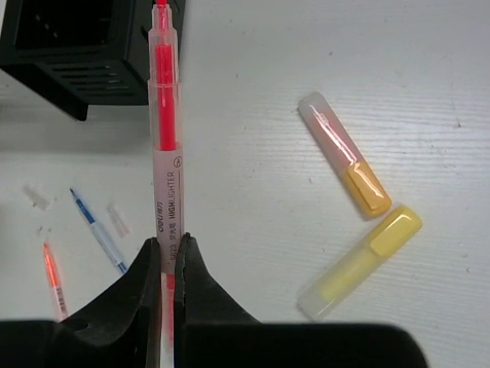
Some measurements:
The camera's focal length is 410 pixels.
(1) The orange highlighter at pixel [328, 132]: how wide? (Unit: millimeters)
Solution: 24mm
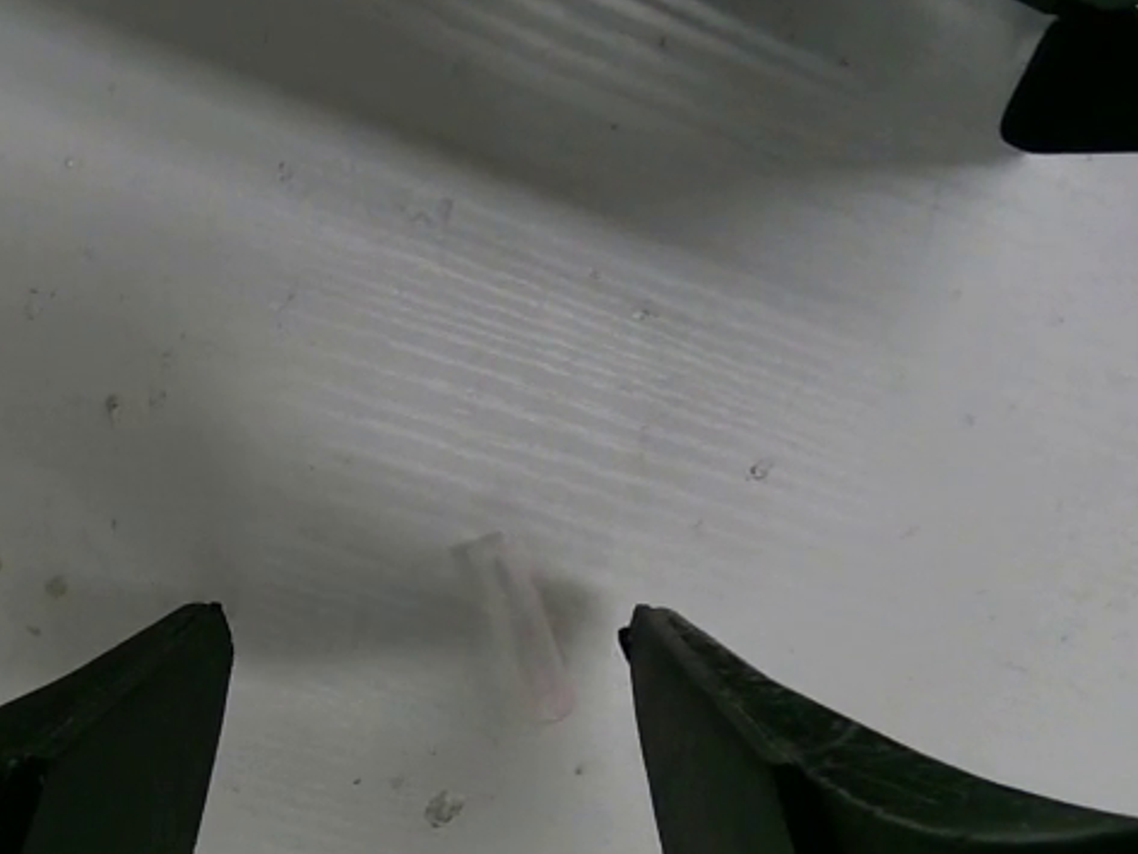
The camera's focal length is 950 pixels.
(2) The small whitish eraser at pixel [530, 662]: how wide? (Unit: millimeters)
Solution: 10mm
